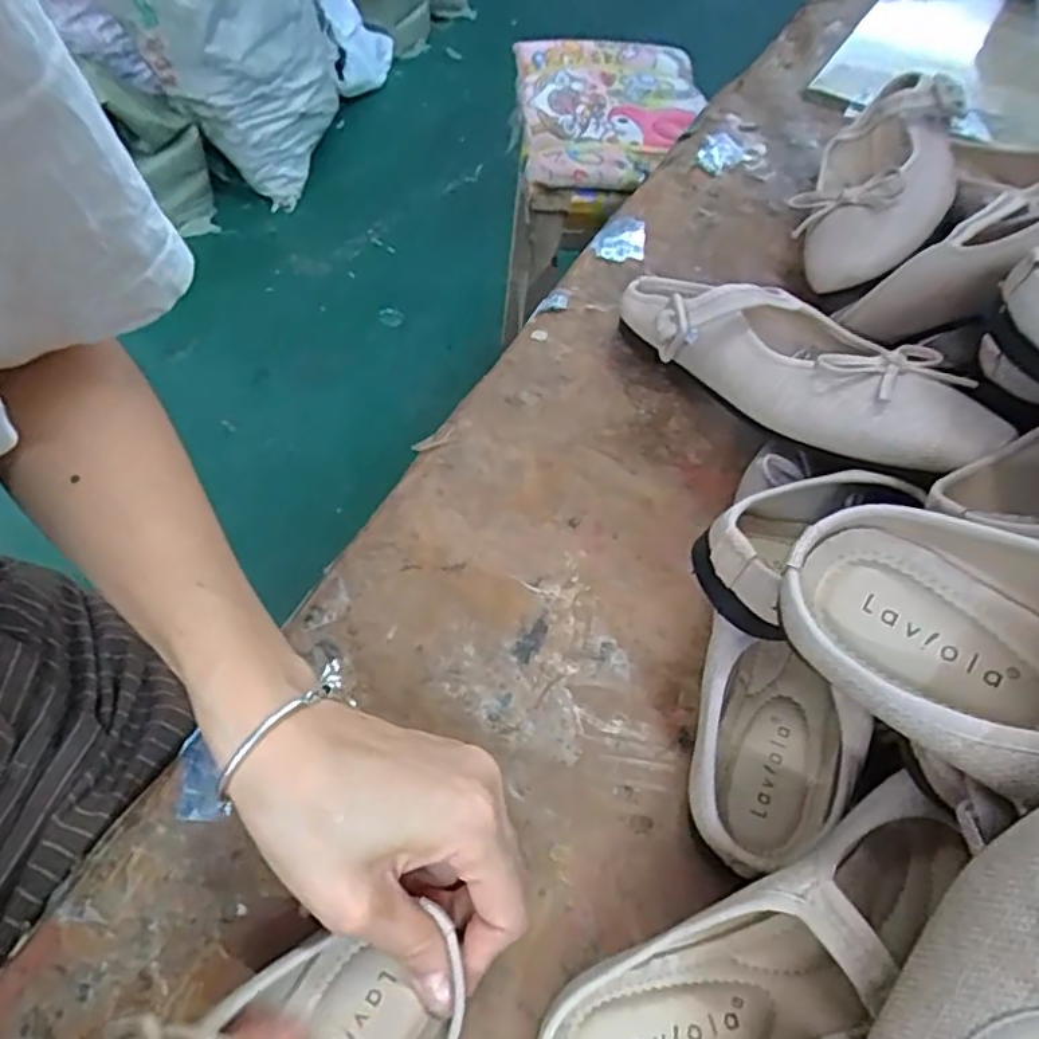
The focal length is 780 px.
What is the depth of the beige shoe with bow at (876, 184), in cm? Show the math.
Edge pixels: (965, 103), (803, 266)
Actual size ~ 14.7 cm
Apparent size = sqrt((965 - 803)**2 + (266 - 103)**2) = 230 px
Depth = focal length * actual size / apparent size = 780 * 14.7 / 230 = 49.9 cm
